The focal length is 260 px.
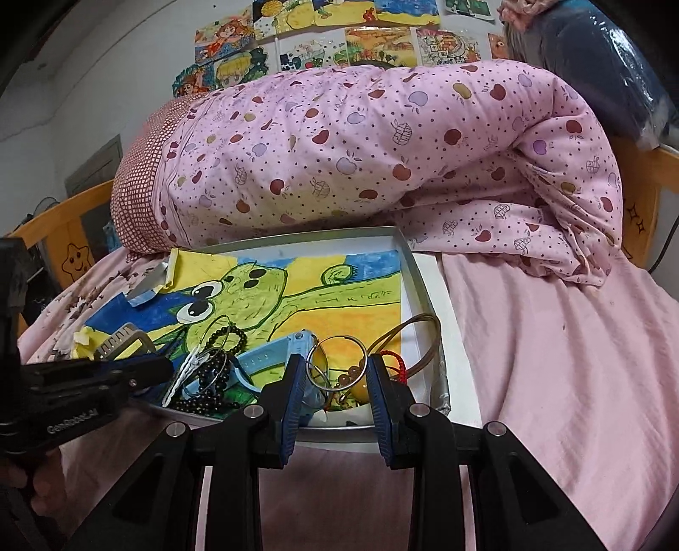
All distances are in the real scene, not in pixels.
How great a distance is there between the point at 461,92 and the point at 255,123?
0.256 metres

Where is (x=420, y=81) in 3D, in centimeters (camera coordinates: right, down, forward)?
(8.7, -21.6, 18.7)

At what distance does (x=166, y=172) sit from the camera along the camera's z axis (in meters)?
0.326

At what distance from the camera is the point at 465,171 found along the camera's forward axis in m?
0.277

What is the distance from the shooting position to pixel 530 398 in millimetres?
124

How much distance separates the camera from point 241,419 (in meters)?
0.074

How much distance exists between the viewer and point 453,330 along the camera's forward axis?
204 mm

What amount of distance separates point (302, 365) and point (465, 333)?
0.146 meters

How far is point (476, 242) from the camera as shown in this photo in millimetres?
274

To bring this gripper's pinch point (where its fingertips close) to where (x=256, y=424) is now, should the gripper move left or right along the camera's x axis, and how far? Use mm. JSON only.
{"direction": "left", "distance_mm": 26}

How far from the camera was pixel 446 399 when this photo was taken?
0.394 ft

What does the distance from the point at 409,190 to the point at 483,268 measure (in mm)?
122

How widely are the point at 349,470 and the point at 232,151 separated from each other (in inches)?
13.80

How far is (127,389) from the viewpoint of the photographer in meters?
0.116

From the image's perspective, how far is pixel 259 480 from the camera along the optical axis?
0.392 feet

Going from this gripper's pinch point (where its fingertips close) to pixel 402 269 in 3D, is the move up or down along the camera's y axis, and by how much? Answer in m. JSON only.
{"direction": "up", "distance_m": 0.064}

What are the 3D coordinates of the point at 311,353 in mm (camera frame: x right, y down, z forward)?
(-14, 35, 155)

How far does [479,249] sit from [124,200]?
604mm

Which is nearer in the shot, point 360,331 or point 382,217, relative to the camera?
point 360,331

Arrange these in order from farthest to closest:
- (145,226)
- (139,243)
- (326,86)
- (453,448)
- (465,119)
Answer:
(139,243), (145,226), (326,86), (465,119), (453,448)

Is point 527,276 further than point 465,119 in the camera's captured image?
Yes

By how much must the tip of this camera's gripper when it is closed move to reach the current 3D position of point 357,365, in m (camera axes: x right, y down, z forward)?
(0.015, 0.014, 0.054)

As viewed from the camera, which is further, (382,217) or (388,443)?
(382,217)

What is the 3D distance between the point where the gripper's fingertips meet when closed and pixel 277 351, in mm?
69

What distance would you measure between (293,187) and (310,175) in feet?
0.080

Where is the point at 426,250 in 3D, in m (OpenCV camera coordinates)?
(0.115, -0.056, 0.312)

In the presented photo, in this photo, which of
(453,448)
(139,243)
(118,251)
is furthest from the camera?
(118,251)
